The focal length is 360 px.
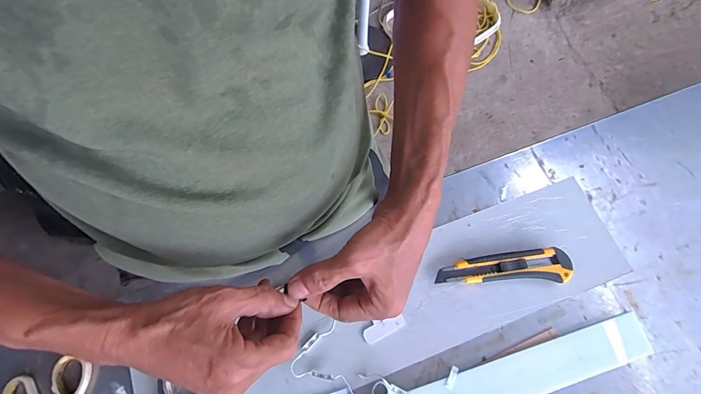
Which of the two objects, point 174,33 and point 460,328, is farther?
point 460,328

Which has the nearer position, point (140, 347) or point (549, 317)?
point (140, 347)

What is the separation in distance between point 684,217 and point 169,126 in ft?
2.02

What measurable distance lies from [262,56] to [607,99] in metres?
1.62

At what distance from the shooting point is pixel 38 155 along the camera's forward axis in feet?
0.72

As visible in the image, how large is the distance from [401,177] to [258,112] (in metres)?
0.13

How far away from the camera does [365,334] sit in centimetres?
43.1

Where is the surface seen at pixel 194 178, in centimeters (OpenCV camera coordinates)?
(-10.6, -1.3, 24.6)

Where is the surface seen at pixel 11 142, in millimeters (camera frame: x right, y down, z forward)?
(-202, -32, 217)

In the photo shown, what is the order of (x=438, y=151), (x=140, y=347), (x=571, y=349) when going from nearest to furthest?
1. (x=140, y=347)
2. (x=438, y=151)
3. (x=571, y=349)

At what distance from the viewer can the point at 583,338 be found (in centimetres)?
43.5

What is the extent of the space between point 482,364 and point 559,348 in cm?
9.4

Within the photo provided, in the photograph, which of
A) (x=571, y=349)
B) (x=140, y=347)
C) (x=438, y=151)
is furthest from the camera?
(x=571, y=349)

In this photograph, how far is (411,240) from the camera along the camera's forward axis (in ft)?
0.92

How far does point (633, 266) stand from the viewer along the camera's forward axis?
1.509 feet

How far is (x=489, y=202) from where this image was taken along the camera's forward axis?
0.49m

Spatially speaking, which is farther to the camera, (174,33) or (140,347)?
(140,347)

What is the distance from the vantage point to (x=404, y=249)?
10.95 inches

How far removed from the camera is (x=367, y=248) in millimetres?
272

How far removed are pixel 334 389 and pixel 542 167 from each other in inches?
15.76

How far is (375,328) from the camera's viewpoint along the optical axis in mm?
432

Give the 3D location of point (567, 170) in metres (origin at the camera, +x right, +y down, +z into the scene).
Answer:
(0.302, -0.037, 0.505)

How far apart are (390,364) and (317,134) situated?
0.29m
